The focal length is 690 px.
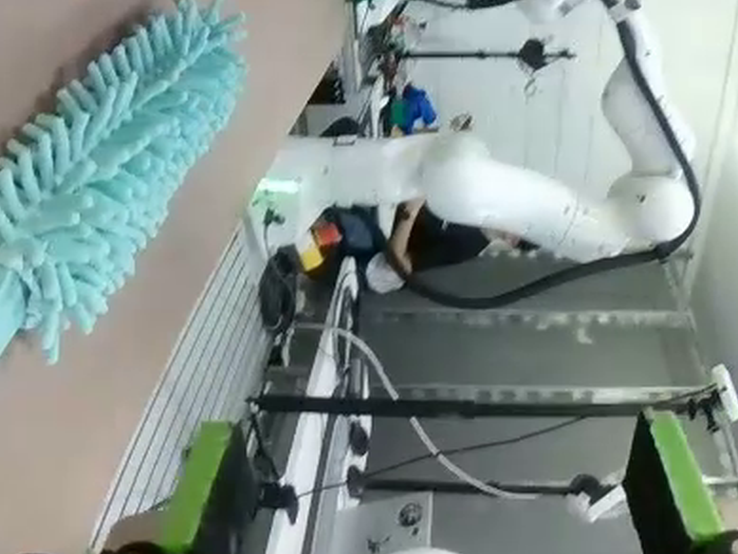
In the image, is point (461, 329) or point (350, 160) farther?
point (461, 329)

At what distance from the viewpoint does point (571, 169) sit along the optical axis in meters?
4.000

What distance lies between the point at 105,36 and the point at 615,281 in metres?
4.066

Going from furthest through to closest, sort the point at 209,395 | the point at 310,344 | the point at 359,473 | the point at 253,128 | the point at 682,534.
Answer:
the point at 359,473 > the point at 310,344 > the point at 209,395 > the point at 253,128 > the point at 682,534

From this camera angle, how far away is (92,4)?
1.232 feet

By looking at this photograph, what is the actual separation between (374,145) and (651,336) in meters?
3.130

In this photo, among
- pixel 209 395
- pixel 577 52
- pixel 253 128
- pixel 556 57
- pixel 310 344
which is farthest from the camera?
pixel 577 52

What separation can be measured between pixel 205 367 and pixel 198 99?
606 mm

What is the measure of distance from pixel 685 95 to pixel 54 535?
12.858 ft

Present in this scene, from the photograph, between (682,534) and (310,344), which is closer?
(682,534)

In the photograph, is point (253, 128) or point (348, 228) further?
point (348, 228)

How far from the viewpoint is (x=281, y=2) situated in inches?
29.93

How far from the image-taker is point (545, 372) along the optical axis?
3.561 m

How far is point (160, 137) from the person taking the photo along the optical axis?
0.388m

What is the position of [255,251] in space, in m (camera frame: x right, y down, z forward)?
(-0.191, -0.042, 1.144)

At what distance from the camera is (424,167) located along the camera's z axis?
107.0 cm

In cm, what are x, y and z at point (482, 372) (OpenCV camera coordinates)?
(59.6, 51.0, 358.3)

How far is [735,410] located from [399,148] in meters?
0.634

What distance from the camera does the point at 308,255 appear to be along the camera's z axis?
4.142ft

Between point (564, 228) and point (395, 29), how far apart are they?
1.858 meters

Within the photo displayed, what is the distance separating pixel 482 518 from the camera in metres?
2.952

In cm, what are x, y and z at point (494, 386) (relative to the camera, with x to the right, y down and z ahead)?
(64.4, 57.1, 350.6)

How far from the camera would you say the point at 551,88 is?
3.711 m
